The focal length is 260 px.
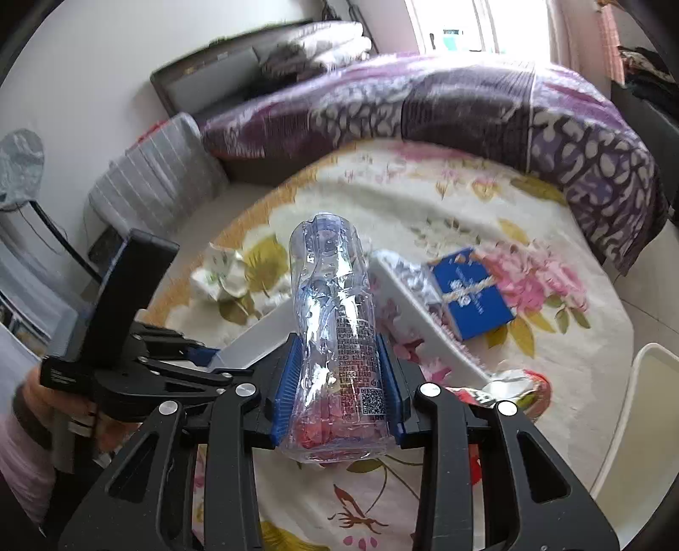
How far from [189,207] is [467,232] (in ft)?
4.459

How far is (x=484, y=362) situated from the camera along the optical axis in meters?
0.191

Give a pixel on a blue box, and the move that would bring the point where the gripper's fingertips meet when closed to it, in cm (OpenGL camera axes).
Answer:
(475,293), offset (12.2, 2.2, -8.5)

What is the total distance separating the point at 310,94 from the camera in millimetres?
708

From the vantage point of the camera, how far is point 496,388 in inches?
5.26

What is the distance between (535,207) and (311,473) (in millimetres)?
400

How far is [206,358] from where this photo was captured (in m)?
0.166

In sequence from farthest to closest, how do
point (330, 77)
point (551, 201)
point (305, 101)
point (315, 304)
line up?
1. point (330, 77)
2. point (305, 101)
3. point (551, 201)
4. point (315, 304)

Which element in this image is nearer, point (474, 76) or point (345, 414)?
point (345, 414)

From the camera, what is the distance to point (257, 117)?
2.629 ft

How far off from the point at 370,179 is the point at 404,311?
26.6cm

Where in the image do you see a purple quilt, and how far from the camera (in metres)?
(466, 105), 0.366 metres

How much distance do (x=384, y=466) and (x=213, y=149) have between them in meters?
1.396

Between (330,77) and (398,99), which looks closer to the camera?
(398,99)

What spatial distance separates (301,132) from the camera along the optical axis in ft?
2.194

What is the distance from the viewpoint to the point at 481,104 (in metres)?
0.349

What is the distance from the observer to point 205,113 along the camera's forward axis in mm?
1299

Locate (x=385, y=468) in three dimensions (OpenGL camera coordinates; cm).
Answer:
(3.5, -14.9, -16.2)

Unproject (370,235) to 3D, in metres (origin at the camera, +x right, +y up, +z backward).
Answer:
(0.038, 0.052, -0.327)

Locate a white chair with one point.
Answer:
[637,424]

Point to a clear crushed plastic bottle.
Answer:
(335,321)
